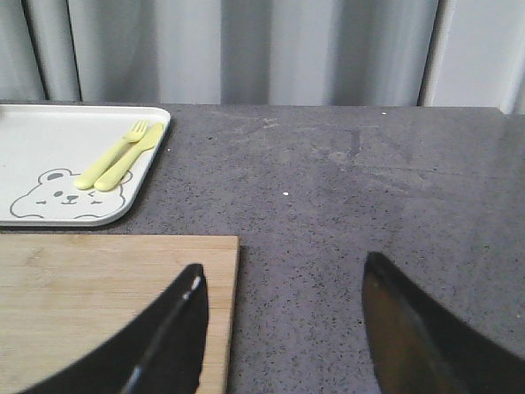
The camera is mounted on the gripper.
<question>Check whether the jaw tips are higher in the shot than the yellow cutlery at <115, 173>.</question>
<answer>No.</answer>
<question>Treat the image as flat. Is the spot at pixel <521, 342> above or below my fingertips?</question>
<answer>In the image, the spot at pixel <521, 342> is below the fingertips.</answer>
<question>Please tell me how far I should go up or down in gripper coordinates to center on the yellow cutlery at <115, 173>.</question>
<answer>You'd move 4.2 inches down.</answer>
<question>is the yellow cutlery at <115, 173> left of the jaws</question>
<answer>yes</answer>
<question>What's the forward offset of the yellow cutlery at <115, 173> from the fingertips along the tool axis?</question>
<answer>14.5 inches or so.</answer>
